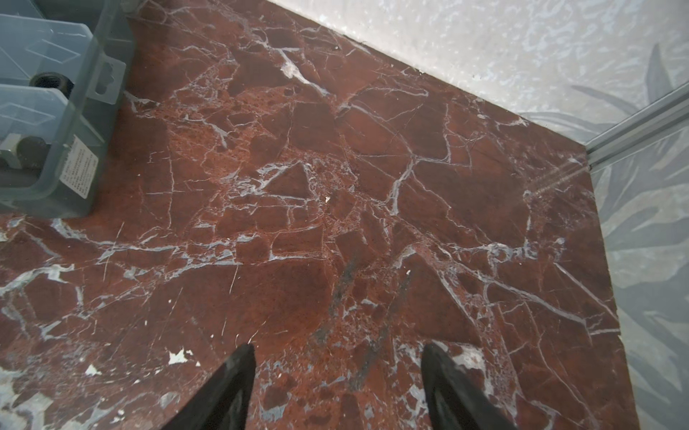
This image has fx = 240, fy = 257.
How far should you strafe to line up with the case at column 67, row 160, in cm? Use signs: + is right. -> -18.0
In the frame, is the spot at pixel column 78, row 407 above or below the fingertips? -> below
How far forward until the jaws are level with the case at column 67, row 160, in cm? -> 10.3
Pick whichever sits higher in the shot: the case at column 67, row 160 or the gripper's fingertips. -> the case at column 67, row 160
